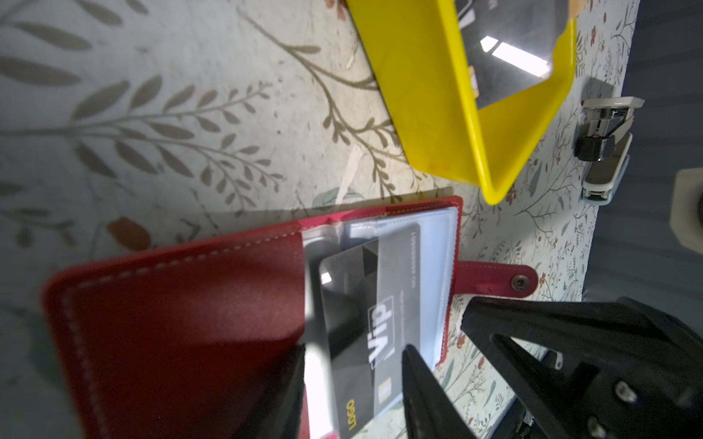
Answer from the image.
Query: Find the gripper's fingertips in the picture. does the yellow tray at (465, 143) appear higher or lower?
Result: higher
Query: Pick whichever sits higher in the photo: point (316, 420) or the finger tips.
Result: the finger tips
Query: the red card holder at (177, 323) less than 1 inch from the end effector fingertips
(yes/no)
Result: no
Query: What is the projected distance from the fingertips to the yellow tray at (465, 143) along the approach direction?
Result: 0.7 inches
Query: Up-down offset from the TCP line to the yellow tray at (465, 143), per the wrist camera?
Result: 2.9 inches up
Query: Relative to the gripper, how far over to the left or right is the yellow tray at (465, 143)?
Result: 1.4 inches right
